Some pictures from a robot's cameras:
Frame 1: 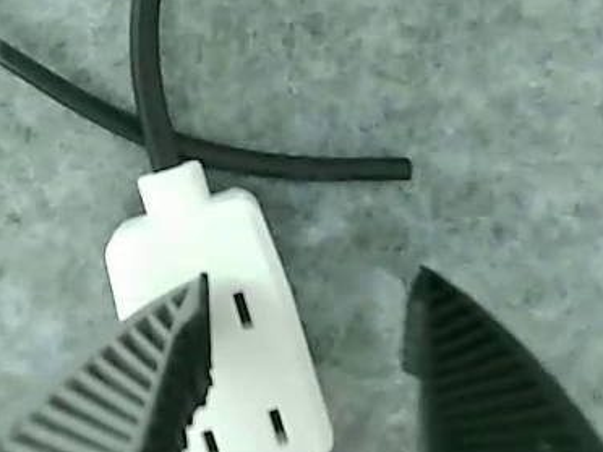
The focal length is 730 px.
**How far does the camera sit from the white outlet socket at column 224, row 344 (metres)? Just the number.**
0.126

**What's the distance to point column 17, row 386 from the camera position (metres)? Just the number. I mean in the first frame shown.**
0.142

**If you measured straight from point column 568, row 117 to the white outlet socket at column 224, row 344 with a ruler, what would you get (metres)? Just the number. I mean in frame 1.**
0.080

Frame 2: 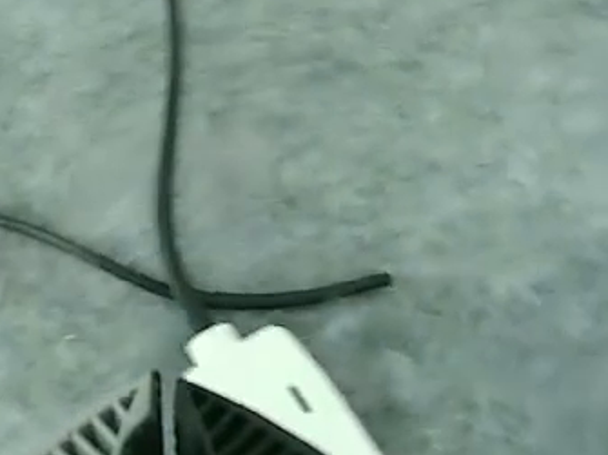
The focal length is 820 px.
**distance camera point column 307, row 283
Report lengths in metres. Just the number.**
0.207

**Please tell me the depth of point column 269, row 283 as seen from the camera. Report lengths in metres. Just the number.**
0.206

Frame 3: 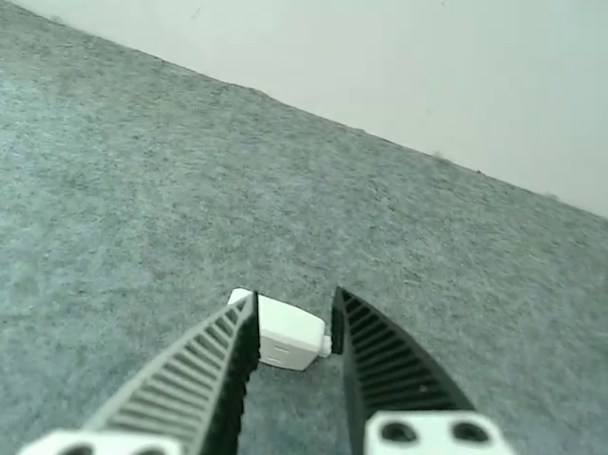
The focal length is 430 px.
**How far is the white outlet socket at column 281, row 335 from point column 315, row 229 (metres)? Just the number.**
0.115

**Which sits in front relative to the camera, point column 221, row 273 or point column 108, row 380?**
point column 108, row 380

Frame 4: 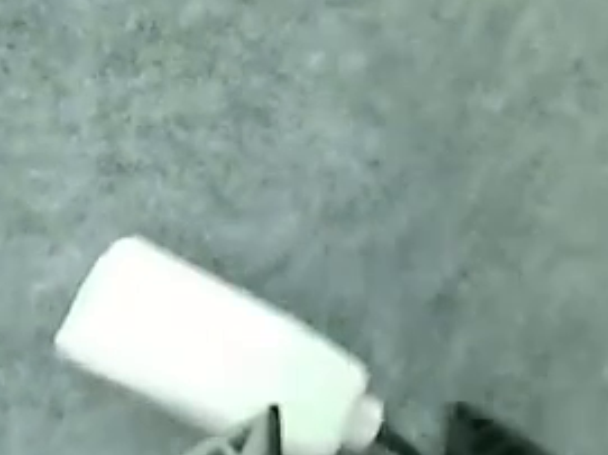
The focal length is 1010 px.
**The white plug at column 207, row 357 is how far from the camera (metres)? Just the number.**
0.166

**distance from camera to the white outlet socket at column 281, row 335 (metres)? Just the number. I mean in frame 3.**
0.205

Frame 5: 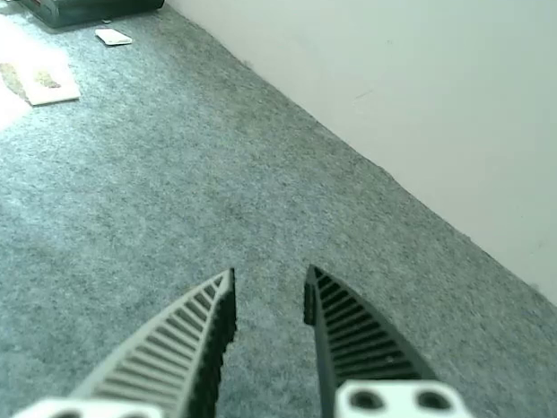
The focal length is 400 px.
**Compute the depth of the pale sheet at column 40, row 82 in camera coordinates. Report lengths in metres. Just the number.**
0.306

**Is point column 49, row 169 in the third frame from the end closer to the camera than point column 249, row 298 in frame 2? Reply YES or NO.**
NO.

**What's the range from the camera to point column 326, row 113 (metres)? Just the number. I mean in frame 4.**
0.215

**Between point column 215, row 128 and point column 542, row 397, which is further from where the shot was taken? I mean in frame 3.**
point column 215, row 128

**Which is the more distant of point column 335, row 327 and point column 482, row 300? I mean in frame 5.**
point column 482, row 300

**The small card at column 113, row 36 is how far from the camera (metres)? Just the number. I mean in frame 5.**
0.385

